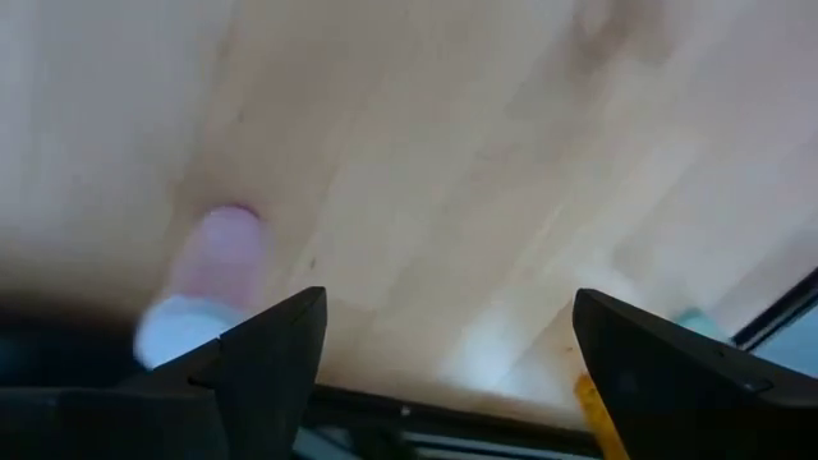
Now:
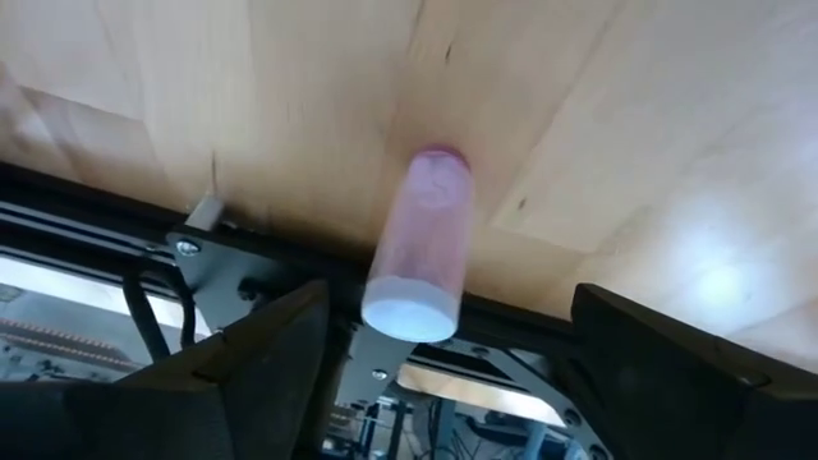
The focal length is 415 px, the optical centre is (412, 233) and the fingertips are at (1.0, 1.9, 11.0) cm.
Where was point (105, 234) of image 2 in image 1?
out of view
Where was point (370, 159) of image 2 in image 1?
[156, 218]
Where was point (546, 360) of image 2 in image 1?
[349, 433]
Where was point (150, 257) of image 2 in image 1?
out of view
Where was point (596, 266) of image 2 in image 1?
[384, 325]
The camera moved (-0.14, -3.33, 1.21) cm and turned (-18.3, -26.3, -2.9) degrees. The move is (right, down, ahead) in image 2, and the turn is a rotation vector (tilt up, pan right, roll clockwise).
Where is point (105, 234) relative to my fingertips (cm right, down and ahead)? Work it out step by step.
In image 1: out of view, so can't triangulate
Depth by eye ~ 19.9 cm
Right of the camera ~ -14.9 cm
Down from the camera ~ 0.0 cm
Offset = (right, down, depth) - fingertips = (-14.9, 0.0, 19.9) - (1.0, 1.9, 11.0) = (-15.9, -1.9, 8.9) cm
Would the fingertips close on that exact spot? no
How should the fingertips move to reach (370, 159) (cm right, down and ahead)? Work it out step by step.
In image 1: (156, 218)
Lens distortion: small
Without the rotation = (156, 218) rotated by (18.3, 26.3, 2.9) degrees = (370, 82)
Parallax in y = 82 - 159 = -77 px
Pixels from centre = 82 - 233 = -151 px
Depth = (focal length * move down - pixels from centre * move ahead) / parallax = (415 * (-3.33) - (-151) * 1.21) / (-77) = (-1381.95 - (-182.71)) / (-77) = -1199.24 / (-77) = 15.6 cm
Right of the camera = (x - centre x) * depth / focal length = (370 - 412) * 15.6 / 415 = -1.6 cm
Down from the camera = (y - centre y) * depth / focal length = (159 - 233) * 15.6 / 415 = -2.8 cm
Offset = (right, down, depth) - fingertips = (-1.6, -2.8, 15.6) - (1.0, 1.9, 11.0) = (-2.6, -4.7, 4.6) cm
Would the fingertips close on that exact spot? no
